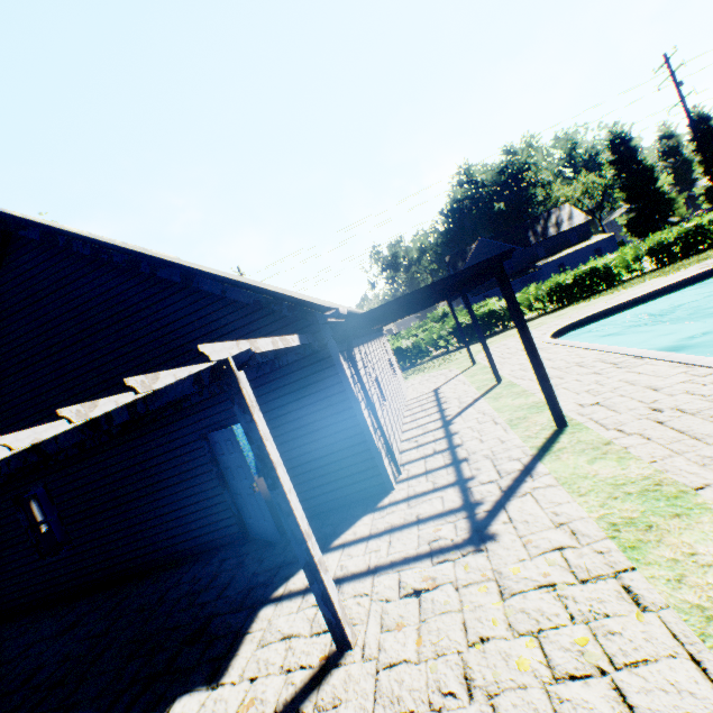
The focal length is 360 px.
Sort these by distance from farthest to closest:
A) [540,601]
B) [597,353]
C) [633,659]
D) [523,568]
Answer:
[597,353]
[523,568]
[540,601]
[633,659]

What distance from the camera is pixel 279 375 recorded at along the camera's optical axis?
670 cm

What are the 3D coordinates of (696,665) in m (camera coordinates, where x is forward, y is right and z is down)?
(2.24, 2.12, 1.93)

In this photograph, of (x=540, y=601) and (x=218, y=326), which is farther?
(x=218, y=326)

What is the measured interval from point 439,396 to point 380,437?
573 cm

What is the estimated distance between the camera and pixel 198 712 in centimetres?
346

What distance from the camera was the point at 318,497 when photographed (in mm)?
6800

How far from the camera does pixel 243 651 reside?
403cm

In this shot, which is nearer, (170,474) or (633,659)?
(633,659)

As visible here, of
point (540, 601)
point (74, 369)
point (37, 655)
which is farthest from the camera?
point (74, 369)

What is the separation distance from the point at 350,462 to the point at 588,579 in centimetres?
410

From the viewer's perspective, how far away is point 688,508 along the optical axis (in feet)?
11.3

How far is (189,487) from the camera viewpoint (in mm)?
7230

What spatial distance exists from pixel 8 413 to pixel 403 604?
9.09 metres

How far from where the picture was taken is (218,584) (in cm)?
578

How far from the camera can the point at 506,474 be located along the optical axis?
5438 mm

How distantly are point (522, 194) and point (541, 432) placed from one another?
7612 centimetres

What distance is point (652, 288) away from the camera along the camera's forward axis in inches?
631

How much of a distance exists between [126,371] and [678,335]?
2008 cm

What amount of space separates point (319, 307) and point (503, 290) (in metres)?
3.15

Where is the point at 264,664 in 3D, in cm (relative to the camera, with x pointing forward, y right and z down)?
(372, -95, 319)

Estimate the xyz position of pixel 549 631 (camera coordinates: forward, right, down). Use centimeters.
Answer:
(282, 152, 217)
